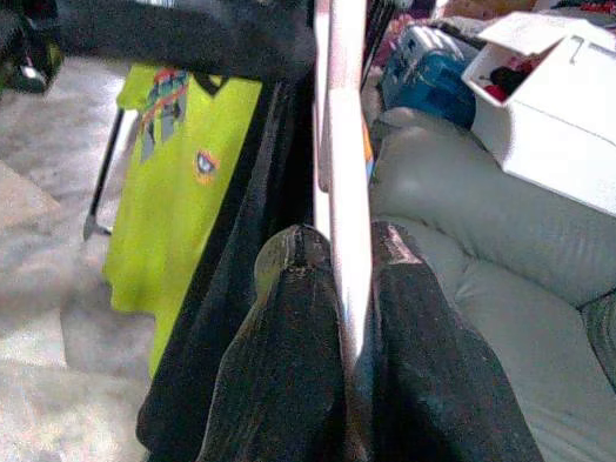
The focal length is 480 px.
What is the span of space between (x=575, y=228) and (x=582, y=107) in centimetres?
22.2

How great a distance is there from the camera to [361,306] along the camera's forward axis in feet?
0.238

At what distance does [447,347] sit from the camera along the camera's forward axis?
0.064 metres

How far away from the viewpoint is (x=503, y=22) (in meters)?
1.061

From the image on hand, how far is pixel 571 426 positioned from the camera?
63.9 centimetres

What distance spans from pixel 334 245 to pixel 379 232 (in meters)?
0.011

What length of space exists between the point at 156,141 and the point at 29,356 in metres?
0.503

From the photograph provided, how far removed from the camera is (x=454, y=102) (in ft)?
3.758

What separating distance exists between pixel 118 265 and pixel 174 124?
316mm

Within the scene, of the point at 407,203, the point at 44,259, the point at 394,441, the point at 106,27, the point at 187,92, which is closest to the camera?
the point at 394,441

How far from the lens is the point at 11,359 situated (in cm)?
88.4

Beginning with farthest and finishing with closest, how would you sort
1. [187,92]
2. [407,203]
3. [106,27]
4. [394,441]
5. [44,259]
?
[44,259], [407,203], [187,92], [106,27], [394,441]

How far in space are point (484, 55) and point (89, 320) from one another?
3.447 feet

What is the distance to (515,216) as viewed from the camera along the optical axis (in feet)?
2.888

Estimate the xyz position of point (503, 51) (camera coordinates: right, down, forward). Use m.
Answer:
(0.444, -0.408, 1.052)

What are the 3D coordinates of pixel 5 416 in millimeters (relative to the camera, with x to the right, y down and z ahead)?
(-511, 313, 802)

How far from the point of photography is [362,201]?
0.080 metres

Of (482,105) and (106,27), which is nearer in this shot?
(106,27)

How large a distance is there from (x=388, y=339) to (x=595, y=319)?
96.5cm

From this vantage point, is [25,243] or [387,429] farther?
[25,243]

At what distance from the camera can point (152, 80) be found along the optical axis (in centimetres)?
79.0

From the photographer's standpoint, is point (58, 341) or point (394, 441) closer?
point (394, 441)

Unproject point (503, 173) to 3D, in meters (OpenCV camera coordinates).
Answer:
(0.376, -0.111, 0.903)
